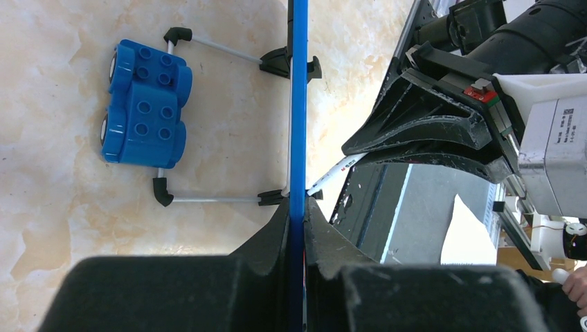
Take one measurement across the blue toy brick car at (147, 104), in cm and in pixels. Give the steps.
Physical span ≈ 9.2 cm
Opposite edges: (139, 164), (156, 49)
Span in the image = √((156 − 139)² + (164 − 49)²) = 116 px
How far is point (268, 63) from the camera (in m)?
0.32
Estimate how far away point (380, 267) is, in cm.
3.4
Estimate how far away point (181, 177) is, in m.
0.27
